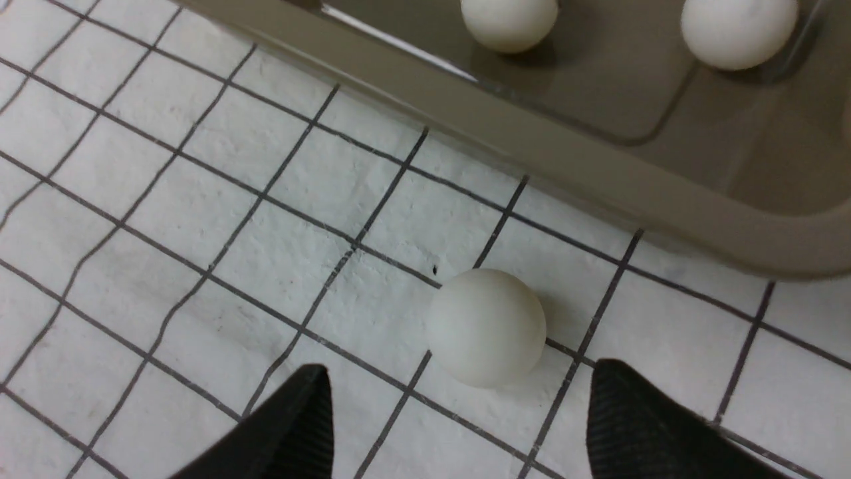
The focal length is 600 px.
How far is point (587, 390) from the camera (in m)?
0.210
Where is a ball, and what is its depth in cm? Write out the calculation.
Pixel: (486, 324)
Edges: (425, 328), (546, 328)
Size in the image = 546 − 425 = 121 px
True size ≈ 3.9 cm
Depth = focal length × true size ÷ size in the image = 600 × 3.9 ÷ 121 = 19.3 cm
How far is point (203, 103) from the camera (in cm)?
27.6
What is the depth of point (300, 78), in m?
0.274
